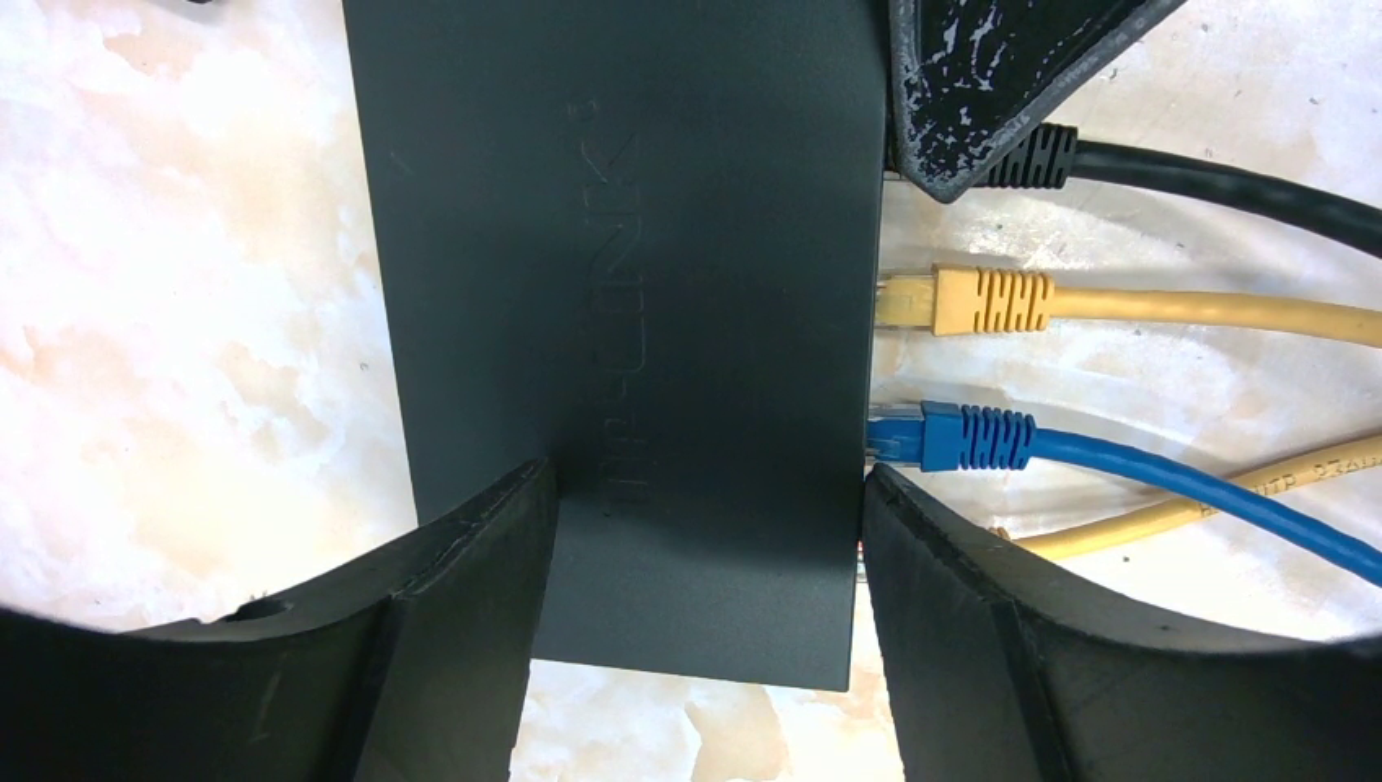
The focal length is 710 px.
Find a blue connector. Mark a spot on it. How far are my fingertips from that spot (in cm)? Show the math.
Where the fingertips would meet: pixel (702, 482), depth ~ 14.9 cm
Blue connector: pixel (937, 435), depth ~ 14.3 cm
Forward = object depth - fingertip depth = 14.3 - 14.9 = -0.6 cm
Right of the fingertips ~ 4.8 cm
Down from the fingertips ~ -1.0 cm
Straight-line distance = sqrt(forward**2 + right**2 + down**2) = sqrt((-0.6)**2 + 4.8**2 + (-1.0)**2) = 4.9 cm
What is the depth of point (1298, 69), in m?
0.129
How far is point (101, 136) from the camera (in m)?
0.173
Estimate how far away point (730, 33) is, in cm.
12.0
